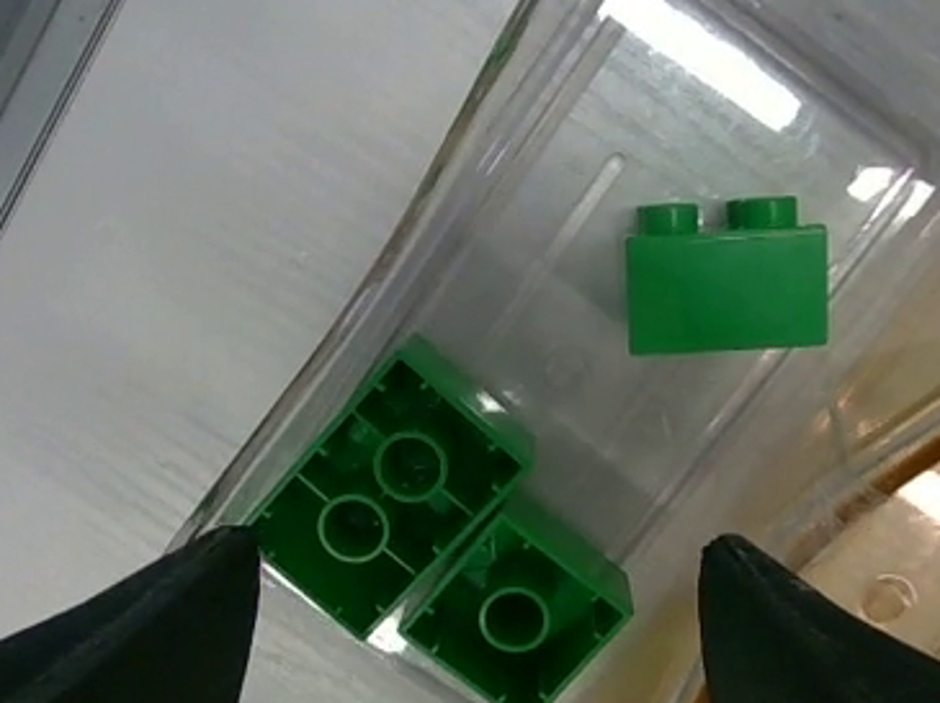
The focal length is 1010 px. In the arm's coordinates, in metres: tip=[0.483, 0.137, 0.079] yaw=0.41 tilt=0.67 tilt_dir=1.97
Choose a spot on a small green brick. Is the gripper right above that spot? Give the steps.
Small green brick: pixel (531, 601)
Going straight down, the gripper lands at: (475, 496)
Gap right in the picture ≈ 0.010 m
Gap up in the picture ≈ -0.020 m
Picture right, in the arm's axes = (cos(yaw), sin(yaw)) = (cos(0.41), sin(0.41)) = (0.917, 0.399)
Picture up, in the arm's axes = (-sin(yaw), cos(yaw)) = (-0.399, 0.917)
Move = gap right * picture right + gap up * picture up = 0.010 * (0.917, 0.399) + (-0.020) * (-0.399, 0.917) = (0.017, -0.014) m
Target = tip + move = (0.483, 0.137) + (0.017, -0.014) = (0.500, 0.123) m
Distance to move = sqrt(0.017^2 + (-0.014)^2) = 0.022 m
Lined up (within 0.02 m)? 0.022 >= 0.02, so no
